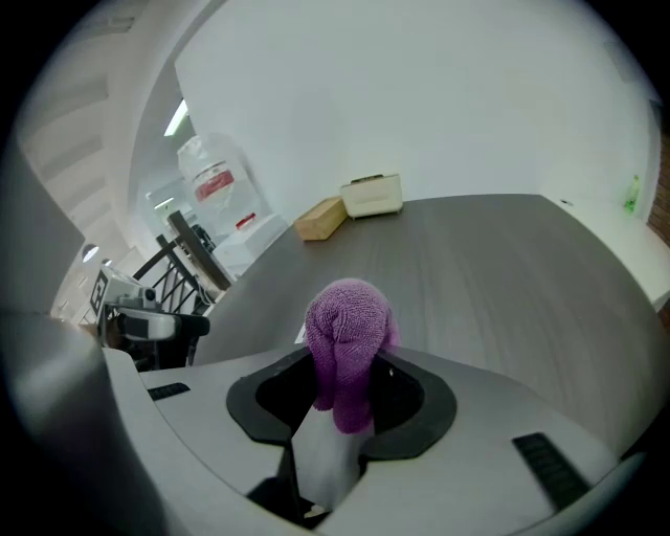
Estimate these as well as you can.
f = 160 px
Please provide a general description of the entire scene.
A wide-angle view shows a gripper with dark fingers holding an item of purple fabric over a grey table. A wooden block and a pale box-like object rest near the far edge of the table, against a plain white wall. To the left, other equipment and a bright interior space with ceiling lights are visible.
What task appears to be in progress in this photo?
A gripper appears to be holding a purple cloth above a table, possibly to move it or wipe the surface.
How far does the bunched purple terry cloth at 348,324 lie from the point of view of this shot (inches)? Number only.
3.1
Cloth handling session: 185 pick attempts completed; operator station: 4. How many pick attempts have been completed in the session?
185 pick attempts.
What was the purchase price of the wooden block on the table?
The photo cannot show its price.
